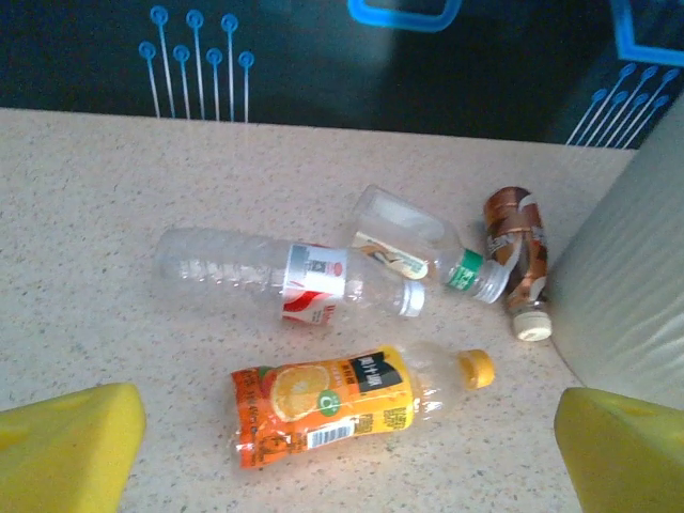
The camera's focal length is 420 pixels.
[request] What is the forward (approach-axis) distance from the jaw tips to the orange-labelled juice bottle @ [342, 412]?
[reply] 13.2 centimetres.
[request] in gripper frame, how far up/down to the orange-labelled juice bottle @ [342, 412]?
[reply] Down 14.5 centimetres.
